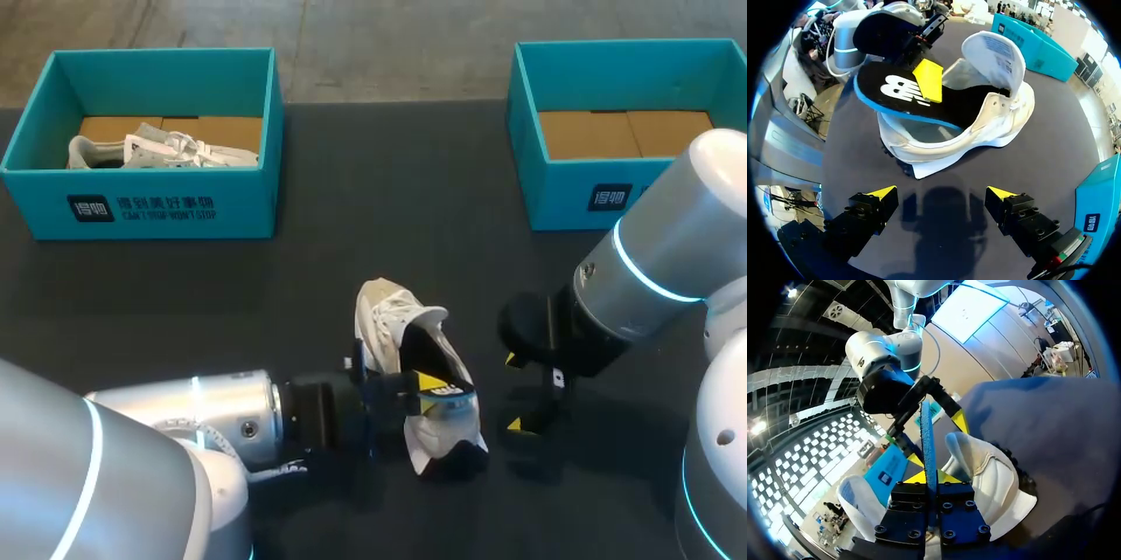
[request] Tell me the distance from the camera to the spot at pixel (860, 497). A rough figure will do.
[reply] 97 millimeters.
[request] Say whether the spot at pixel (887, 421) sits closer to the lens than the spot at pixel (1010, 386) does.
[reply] No.
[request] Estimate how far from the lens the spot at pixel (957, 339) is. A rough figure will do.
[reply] 1521 millimeters.
